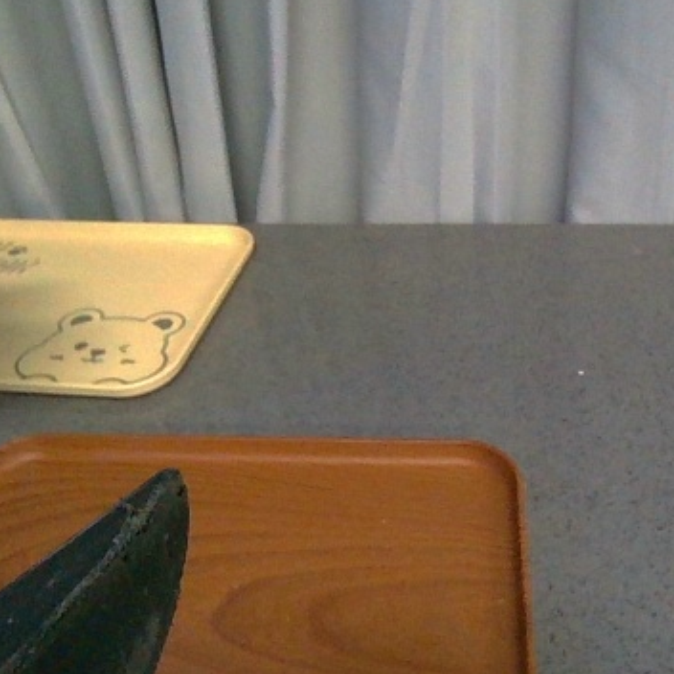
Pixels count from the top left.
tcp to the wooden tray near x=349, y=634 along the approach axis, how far approx. 15.2 cm
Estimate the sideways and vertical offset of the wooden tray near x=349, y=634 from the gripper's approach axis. left: 5.0 cm and down: 22.6 cm
